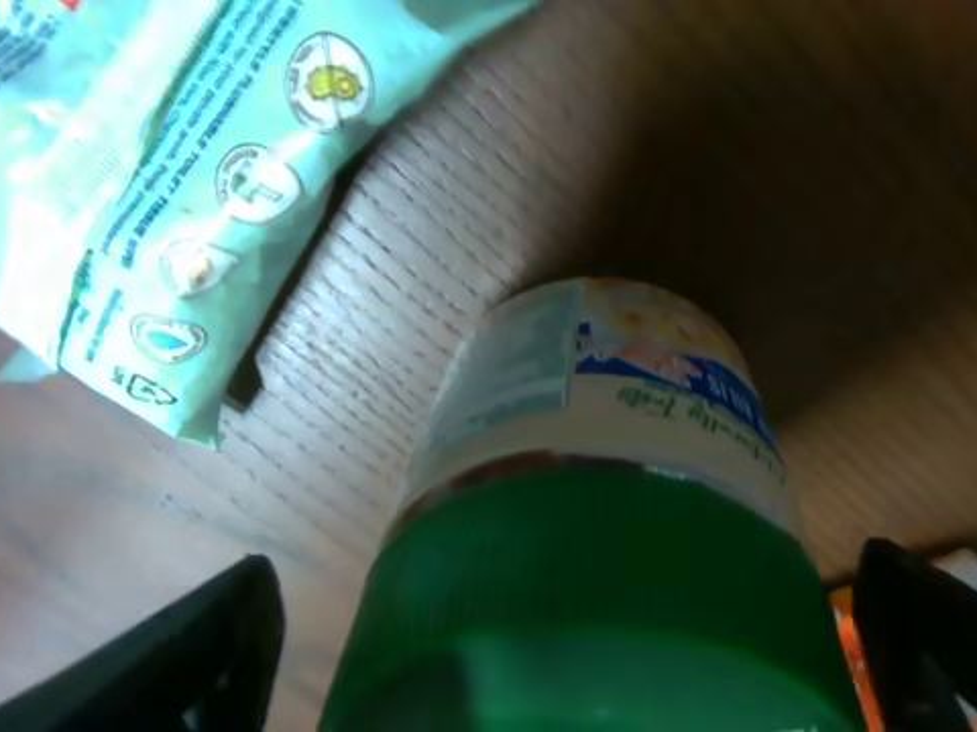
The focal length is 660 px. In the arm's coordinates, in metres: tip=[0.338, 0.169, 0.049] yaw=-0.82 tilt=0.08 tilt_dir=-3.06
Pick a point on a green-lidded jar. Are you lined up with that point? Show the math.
Green-lidded jar: at (601, 448)
Going straight down, the gripper lands at: (567, 391)
Gap right in the picture ≈ 0.005 m
Gap up in the picture ≈ 0.028 m (as if seen from straight overhead; perspective puts the point's pixel below the landing spot)
Picture right, in the arm's axes = (cos(yaw), sin(yaw)) = (cos(-0.82), sin(-0.82)) = (0.682, -0.731)
Picture up, in the arm's axes = (-sin(yaw), cos(yaw)) = (0.731, 0.682)
Move = gap right × picture right + gap up × picture up = 0.005 × (0.682, -0.731) + 0.028 × (0.731, 0.682) = (0.024, 0.015) m
Goal = tip + move = (0.338, 0.169) + (0.024, 0.015) = (0.362, 0.184) m
Distance to move = √(0.024² + 0.015²) = 0.028 m
Lined up (within 0.02 m)? 0.028 ≥ 0.02, so no
